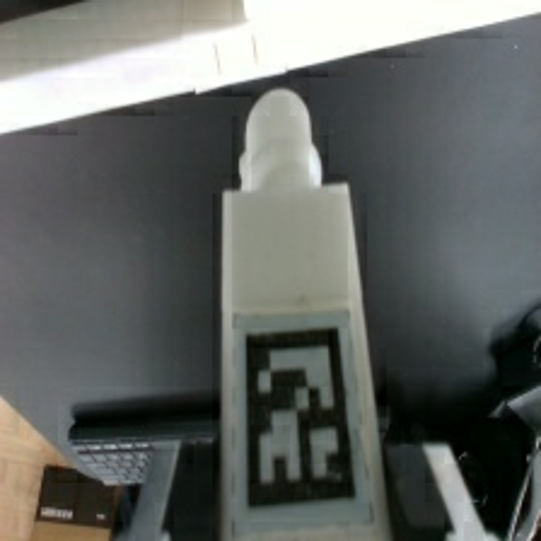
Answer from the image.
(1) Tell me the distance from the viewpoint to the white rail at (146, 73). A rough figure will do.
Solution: 20 cm
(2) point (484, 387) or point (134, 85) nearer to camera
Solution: point (134, 85)
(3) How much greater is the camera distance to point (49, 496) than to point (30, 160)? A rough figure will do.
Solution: 232 cm
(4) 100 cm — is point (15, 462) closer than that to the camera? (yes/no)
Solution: no
